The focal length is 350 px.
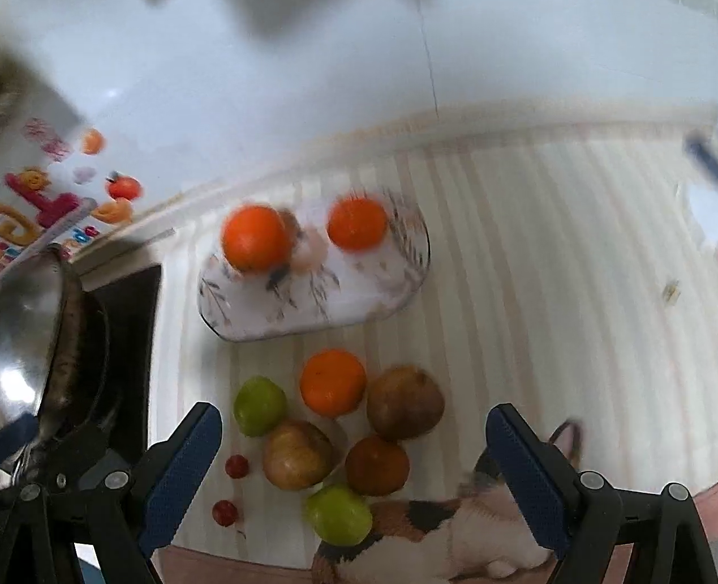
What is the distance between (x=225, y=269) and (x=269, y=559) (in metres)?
0.35

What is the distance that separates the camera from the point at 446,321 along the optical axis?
34.3 cm

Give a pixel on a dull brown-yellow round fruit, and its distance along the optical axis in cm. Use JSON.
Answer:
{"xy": [405, 402], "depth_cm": 27.0}

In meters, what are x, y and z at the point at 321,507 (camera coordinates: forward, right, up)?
(0.256, -0.032, -0.183)

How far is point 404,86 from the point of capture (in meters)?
0.35

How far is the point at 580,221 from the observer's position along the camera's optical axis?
0.35 meters

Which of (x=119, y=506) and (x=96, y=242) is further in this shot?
(x=96, y=242)

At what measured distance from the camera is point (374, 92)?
1.180 ft

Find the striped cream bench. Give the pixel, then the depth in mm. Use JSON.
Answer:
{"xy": [552, 276], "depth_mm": 331}

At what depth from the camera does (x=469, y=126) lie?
39.9 centimetres

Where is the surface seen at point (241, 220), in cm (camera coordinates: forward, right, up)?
(36.3, -12.8, 7.9)

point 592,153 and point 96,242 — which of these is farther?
point 96,242

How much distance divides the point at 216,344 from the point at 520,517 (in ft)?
1.27

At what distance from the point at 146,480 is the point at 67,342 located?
0.37m

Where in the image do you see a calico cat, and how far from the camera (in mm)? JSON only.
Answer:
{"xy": [445, 536], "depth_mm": 258}

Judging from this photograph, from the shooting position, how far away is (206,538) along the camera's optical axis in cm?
30.3

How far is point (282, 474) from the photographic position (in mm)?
266

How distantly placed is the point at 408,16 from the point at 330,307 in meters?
0.32

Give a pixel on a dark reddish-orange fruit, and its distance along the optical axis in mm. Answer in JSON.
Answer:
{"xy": [375, 465], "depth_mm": 261}

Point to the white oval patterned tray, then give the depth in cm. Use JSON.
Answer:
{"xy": [297, 310], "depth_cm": 38.1}

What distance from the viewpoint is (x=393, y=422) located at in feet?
0.88

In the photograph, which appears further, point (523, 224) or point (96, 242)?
point (96, 242)
